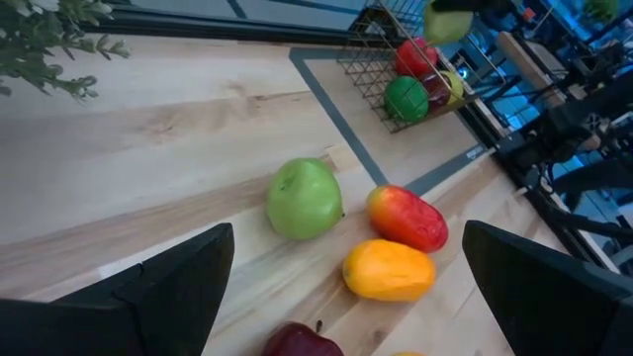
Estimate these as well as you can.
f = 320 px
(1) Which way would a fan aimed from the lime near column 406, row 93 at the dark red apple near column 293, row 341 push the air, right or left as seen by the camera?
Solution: left
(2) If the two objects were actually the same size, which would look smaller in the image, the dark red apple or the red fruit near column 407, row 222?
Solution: the red fruit
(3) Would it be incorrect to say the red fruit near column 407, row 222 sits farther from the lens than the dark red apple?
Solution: no
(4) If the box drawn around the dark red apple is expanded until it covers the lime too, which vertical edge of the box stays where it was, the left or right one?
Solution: left
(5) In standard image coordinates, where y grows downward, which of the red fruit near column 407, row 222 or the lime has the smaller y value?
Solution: the lime
